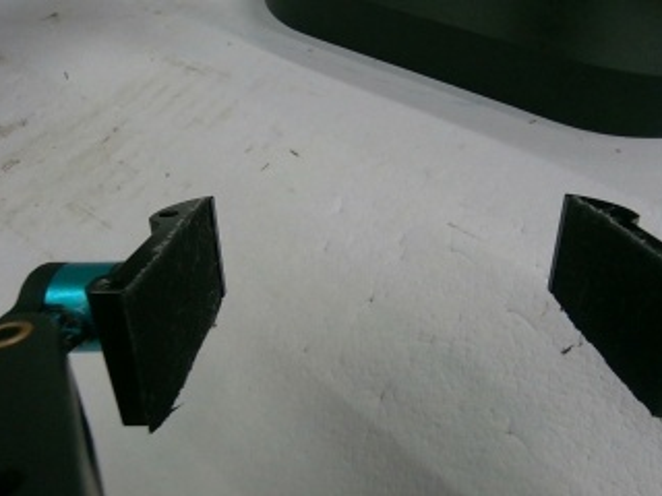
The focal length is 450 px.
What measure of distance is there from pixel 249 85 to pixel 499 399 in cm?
18.8

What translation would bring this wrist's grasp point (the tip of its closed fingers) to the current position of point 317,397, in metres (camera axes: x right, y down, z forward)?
(-0.018, 0.039, 0.024)

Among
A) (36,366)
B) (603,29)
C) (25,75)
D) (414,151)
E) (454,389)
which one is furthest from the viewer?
(25,75)

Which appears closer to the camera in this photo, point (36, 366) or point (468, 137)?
point (36, 366)

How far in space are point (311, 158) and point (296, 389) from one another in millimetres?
101

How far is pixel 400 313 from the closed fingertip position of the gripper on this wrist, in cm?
4.1

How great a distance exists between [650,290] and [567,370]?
64 millimetres

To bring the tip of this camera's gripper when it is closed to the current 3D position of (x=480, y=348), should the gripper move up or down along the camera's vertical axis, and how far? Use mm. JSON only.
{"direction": "down", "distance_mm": 25}

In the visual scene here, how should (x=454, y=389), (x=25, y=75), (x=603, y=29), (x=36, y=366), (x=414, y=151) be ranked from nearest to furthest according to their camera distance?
(x=36, y=366), (x=454, y=389), (x=414, y=151), (x=603, y=29), (x=25, y=75)

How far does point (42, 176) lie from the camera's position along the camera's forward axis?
0.695 ft

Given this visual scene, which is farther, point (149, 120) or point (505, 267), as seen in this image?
point (149, 120)

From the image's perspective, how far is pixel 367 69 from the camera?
228 mm

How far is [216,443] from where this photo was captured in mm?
133

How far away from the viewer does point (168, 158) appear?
0.208m

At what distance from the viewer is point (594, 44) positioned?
8.58 inches

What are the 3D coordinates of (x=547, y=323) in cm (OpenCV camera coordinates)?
(6.9, 2.4, 14.0)

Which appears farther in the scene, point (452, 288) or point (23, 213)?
point (23, 213)

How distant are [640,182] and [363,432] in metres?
0.140

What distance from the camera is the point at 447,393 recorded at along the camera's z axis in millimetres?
132

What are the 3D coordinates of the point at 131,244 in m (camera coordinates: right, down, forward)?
(-0.078, -0.001, 0.180)

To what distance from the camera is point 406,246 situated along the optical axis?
0.536 ft

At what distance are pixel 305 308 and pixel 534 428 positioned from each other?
0.258 ft

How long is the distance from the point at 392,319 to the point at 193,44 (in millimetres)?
207

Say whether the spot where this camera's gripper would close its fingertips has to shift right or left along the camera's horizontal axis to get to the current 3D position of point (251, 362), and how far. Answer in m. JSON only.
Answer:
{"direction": "left", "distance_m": 0.039}

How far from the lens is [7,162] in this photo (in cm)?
22.1

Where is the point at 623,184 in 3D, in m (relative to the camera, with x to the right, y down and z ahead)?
(0.113, -0.024, 0.167)

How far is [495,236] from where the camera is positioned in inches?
6.33
